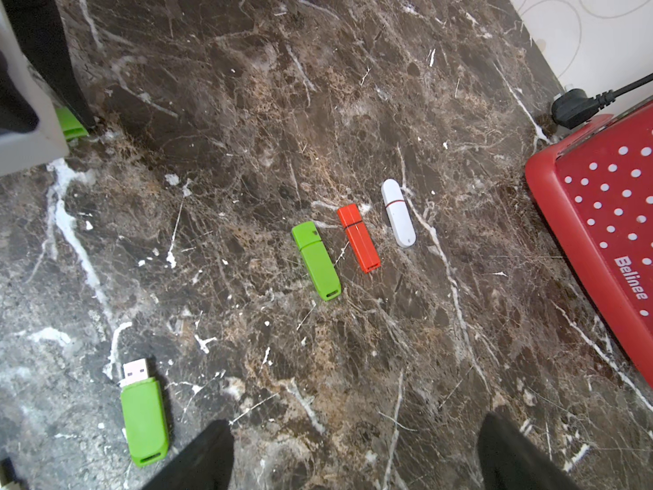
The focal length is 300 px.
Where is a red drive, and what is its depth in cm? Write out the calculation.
Position in the image: (349, 212)
Edges: (345, 206), (372, 269)
Apparent span = √((372 − 345)² + (269 − 206)²) = 69 px
Real span ≈ 5.5 cm
Depth = focal length × real span / apparent span = 300 × 5.5 / 69 = 23.9 cm
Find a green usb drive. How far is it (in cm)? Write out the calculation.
Position in the image: (313, 251)
Edges: (301, 223), (333, 298)
Apparent span = √((333 − 301)² + (298 − 223)²) = 82 px
Real span ≈ 6.0 cm
Depth = focal length × real span / apparent span = 300 × 6.0 / 82 = 22.0 cm
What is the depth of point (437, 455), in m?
0.236
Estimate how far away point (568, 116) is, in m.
0.358
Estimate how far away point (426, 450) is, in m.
0.234
